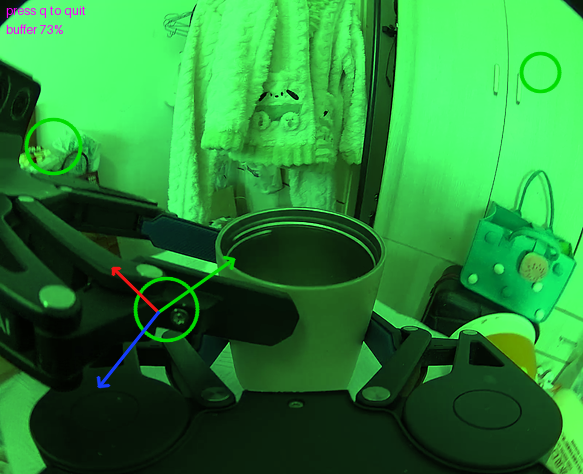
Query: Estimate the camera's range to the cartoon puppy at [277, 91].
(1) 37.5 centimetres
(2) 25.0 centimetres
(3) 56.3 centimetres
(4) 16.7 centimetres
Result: (3)
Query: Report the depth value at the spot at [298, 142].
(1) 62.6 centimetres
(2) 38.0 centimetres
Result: (1)
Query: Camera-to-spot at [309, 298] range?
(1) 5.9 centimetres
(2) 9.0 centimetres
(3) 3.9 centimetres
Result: (2)
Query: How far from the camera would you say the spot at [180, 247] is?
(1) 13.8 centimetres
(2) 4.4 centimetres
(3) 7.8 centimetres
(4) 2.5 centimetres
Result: (1)
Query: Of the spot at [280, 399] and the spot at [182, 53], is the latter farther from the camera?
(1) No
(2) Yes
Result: (2)
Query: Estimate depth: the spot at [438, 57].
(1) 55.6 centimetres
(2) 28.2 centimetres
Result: (1)
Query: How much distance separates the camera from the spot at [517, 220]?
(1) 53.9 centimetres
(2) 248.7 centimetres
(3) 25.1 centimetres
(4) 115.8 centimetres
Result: (1)
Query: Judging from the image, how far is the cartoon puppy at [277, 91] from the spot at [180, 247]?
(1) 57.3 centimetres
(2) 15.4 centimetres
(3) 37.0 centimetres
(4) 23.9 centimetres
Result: (1)
